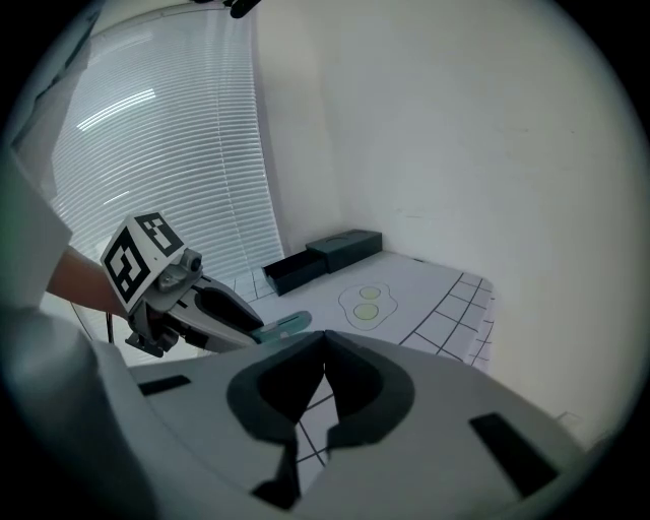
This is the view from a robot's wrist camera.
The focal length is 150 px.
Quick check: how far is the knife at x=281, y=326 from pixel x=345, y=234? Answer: 46.4cm.
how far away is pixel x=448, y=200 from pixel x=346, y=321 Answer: 36.9cm.
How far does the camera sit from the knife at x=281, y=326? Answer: 17.0cm.
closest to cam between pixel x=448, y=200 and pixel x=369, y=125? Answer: Pixel x=448, y=200.
